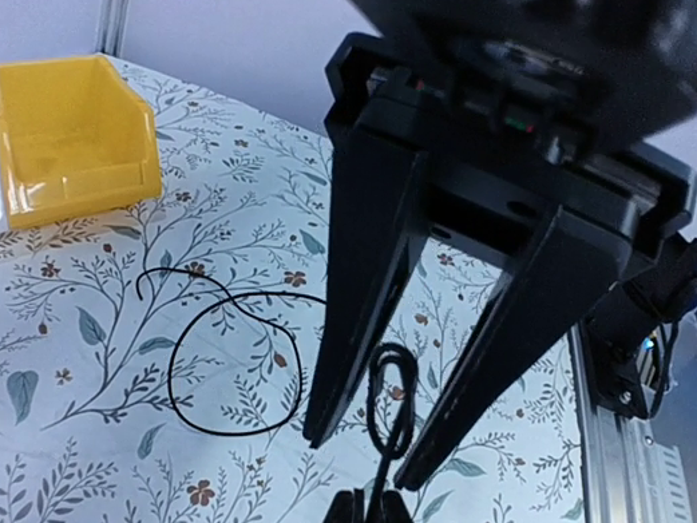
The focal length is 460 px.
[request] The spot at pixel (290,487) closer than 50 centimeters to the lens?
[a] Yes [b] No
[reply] [a] Yes
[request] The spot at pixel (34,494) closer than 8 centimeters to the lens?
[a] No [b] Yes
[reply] [a] No
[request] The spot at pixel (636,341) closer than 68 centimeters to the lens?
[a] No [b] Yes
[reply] [b] Yes
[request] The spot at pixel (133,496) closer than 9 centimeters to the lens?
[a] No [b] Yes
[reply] [a] No
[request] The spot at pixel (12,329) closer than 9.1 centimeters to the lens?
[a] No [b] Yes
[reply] [a] No
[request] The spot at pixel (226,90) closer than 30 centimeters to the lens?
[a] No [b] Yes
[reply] [a] No
